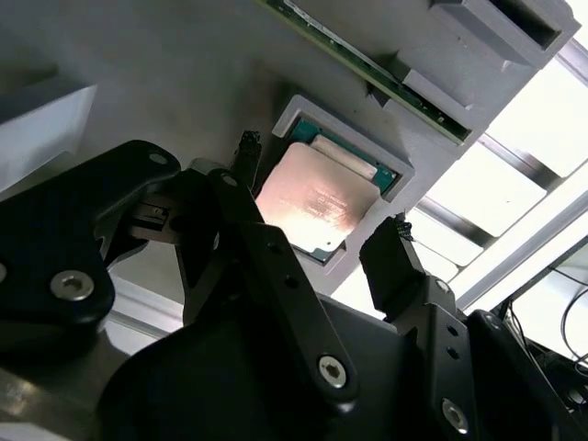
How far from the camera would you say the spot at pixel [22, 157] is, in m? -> It's about 0.121 meters away.
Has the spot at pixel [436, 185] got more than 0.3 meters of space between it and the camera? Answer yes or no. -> no
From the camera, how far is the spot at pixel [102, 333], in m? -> 0.065 meters or so.
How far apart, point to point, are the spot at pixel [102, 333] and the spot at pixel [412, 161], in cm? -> My estimate is 13.0 centimeters.
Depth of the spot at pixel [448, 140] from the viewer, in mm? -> About 124 millimeters.
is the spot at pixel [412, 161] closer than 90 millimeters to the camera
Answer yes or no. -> no
